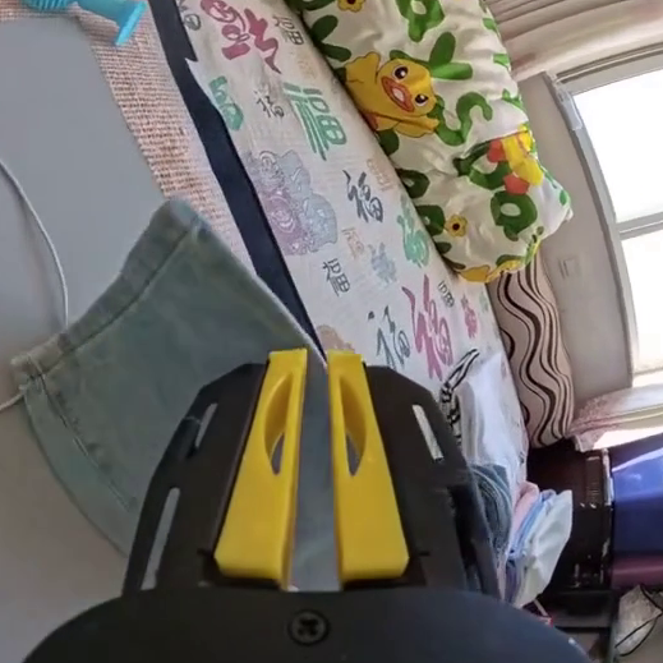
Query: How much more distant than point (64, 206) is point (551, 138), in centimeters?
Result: 105.3 cm
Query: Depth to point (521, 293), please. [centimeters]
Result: 133.9 cm
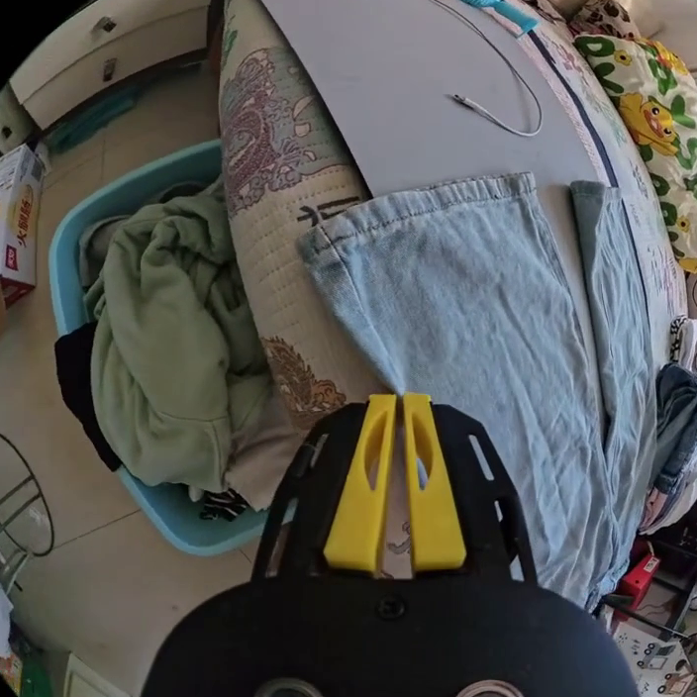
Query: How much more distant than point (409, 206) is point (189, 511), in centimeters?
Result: 18.9 cm
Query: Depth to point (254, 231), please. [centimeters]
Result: 21.1 cm
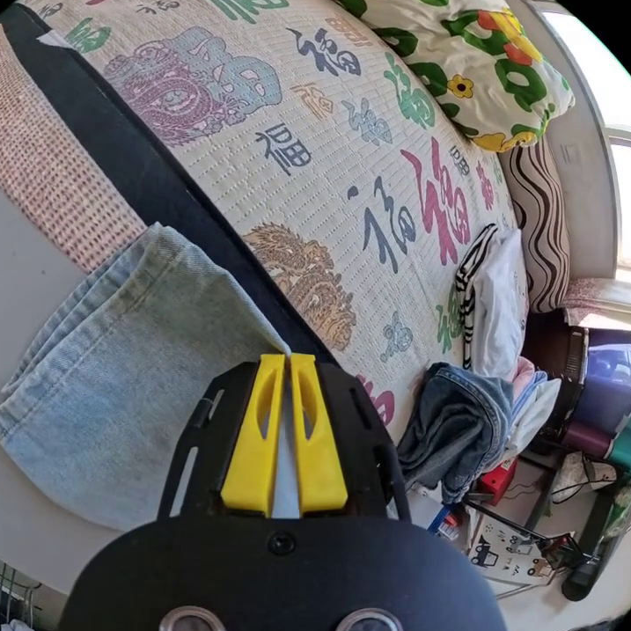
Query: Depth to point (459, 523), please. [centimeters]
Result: 109.3 cm
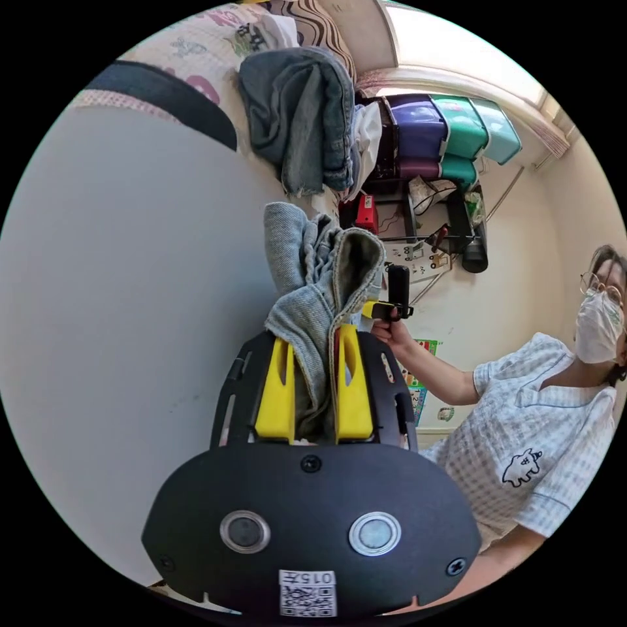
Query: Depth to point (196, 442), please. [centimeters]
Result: 14.3 cm
